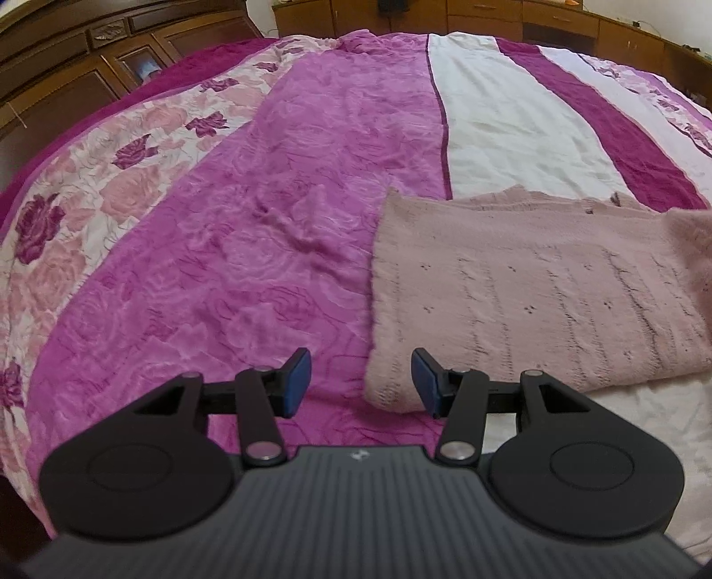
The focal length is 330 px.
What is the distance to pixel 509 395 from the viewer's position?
3.47 inches

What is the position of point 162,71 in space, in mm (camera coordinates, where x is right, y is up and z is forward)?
(-595, 608, 716)

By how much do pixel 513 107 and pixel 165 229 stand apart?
612 mm

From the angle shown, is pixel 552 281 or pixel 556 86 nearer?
pixel 552 281

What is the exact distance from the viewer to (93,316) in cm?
26.0

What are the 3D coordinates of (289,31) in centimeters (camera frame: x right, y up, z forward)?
(-50.0, 169.4, 181.4)

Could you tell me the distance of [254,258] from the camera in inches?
12.26

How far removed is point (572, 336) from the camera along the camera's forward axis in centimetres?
19.7

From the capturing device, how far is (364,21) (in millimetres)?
1717

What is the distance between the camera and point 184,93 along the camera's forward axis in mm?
605

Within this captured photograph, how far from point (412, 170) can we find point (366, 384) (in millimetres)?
300

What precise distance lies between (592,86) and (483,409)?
100.7 centimetres

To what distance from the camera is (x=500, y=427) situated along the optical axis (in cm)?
17.0

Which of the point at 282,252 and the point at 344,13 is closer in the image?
the point at 282,252

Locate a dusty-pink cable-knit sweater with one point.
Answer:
(525, 294)

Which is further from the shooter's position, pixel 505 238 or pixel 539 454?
pixel 505 238

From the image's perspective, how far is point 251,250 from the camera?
32.4 cm

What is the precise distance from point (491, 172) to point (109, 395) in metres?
0.48
